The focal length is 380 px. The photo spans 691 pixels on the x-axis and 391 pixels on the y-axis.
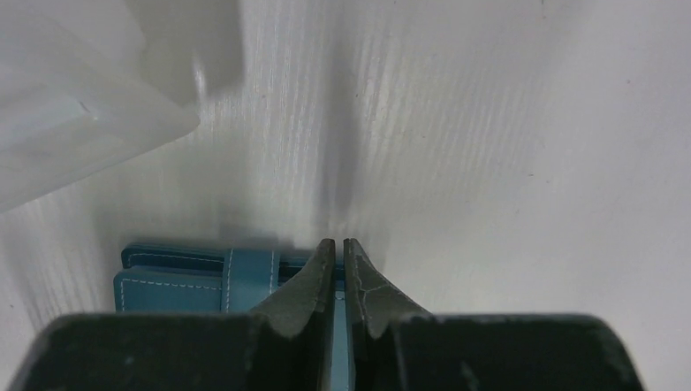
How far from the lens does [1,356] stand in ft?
0.573

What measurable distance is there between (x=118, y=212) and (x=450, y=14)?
14.2cm

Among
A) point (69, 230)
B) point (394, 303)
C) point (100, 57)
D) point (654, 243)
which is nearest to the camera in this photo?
point (394, 303)

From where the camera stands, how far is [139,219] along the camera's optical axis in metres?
0.150

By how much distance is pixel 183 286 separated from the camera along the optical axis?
0.149 metres

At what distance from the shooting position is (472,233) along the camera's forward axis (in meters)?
0.172

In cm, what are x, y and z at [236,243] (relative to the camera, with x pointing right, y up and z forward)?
(-4.6, -2.0, 16.0)

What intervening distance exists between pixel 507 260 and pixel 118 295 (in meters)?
0.171

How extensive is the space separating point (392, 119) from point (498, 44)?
0.045m

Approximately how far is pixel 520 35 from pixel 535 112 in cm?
3.0

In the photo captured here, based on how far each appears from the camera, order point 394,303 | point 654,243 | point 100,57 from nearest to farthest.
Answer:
point 394,303 → point 100,57 → point 654,243

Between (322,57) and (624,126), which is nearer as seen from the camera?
(322,57)

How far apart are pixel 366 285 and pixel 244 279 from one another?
0.232 feet

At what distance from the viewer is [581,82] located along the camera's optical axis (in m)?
0.144

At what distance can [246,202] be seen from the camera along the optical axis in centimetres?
15.2

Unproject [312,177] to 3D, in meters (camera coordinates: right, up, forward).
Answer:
(-0.013, 0.007, 0.150)

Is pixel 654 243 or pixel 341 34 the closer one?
pixel 341 34

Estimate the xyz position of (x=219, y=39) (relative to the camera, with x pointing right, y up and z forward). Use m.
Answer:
(-0.041, 0.050, 0.124)

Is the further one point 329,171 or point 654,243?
point 654,243

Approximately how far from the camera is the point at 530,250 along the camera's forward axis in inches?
7.10

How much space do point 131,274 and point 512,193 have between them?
0.160 meters

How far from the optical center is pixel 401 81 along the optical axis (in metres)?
0.137

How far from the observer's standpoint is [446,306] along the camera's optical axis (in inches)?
7.53
